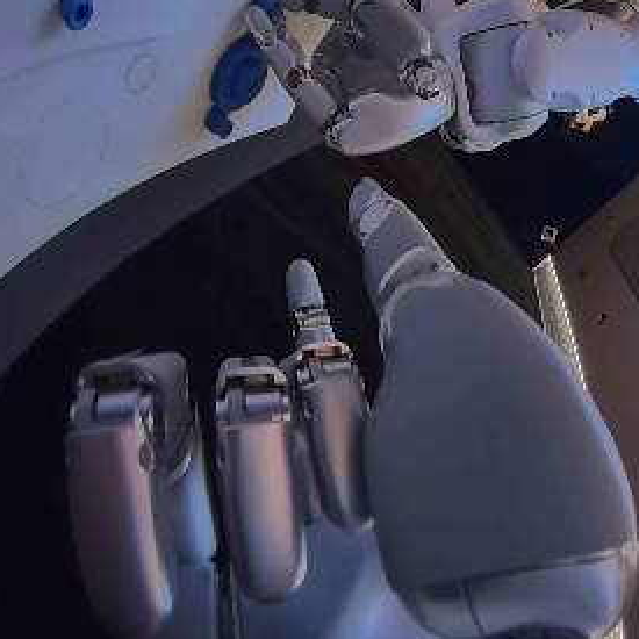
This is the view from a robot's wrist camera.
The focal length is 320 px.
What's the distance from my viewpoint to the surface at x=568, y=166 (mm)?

Around 1901 millimeters.

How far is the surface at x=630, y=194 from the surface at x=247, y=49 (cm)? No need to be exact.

Around 304 centimeters.

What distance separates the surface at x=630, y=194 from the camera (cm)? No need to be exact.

Around 167 centimeters.

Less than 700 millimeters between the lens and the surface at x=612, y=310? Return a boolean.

False

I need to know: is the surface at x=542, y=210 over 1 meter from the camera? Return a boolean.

True

